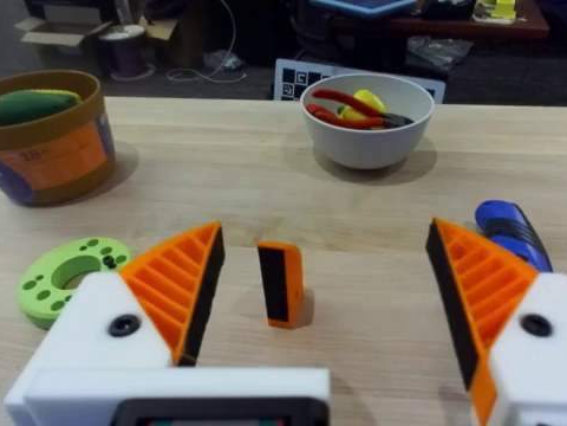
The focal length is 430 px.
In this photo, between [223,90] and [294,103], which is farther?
[223,90]

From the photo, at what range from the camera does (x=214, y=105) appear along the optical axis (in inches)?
25.50

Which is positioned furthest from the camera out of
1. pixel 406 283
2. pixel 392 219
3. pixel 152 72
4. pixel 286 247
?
pixel 152 72

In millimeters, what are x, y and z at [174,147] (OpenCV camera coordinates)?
(-138, -84, 563)

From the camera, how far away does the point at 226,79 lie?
3.051 metres

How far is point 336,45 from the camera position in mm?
2090

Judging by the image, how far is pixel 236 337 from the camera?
1.106 feet

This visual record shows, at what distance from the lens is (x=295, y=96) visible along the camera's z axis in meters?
1.632

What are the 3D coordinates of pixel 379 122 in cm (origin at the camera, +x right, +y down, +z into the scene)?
(11.0, -10.4, 48.6)

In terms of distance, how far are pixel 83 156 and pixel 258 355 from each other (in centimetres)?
28.7

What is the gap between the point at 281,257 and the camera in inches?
11.32

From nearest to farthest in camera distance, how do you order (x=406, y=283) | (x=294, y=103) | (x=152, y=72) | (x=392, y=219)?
(x=406, y=283) < (x=392, y=219) < (x=294, y=103) < (x=152, y=72)

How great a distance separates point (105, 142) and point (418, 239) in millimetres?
348

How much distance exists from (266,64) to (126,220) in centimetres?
296.5

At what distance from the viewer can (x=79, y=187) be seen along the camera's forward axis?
483 mm

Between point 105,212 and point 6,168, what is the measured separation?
9.6cm

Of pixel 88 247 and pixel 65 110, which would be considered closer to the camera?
pixel 88 247

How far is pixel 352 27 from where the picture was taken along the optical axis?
1345 mm

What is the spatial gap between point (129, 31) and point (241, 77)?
0.842 m

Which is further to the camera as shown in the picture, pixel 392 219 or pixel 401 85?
pixel 401 85

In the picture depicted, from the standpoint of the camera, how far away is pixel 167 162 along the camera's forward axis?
536 millimetres

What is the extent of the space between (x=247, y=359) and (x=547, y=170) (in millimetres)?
403

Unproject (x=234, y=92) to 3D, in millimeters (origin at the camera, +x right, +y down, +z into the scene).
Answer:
(-321, -797, 2892)
